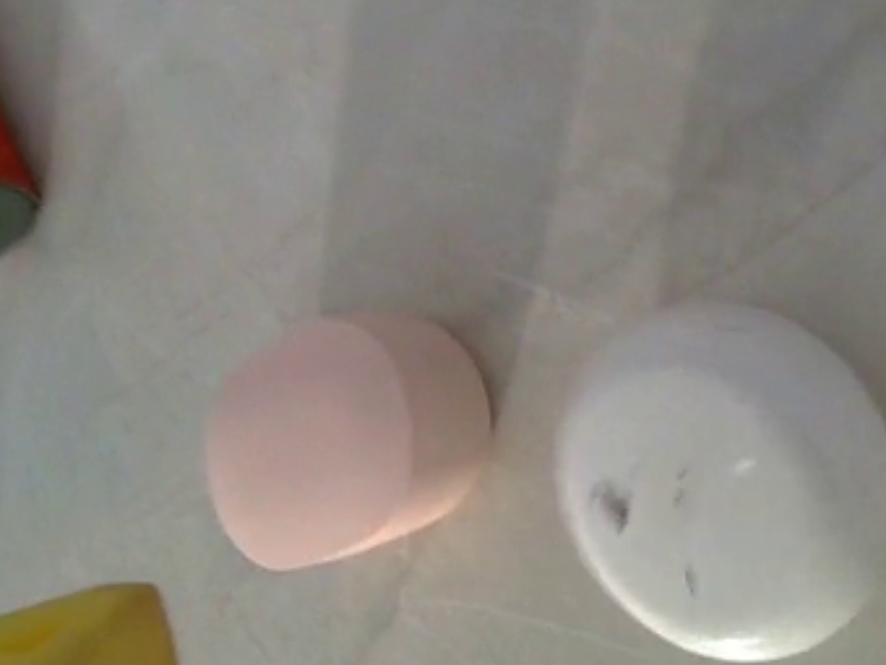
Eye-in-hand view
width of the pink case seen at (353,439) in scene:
4.0 centimetres.
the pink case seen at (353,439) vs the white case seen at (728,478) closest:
The white case.
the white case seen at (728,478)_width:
4.7 centimetres.
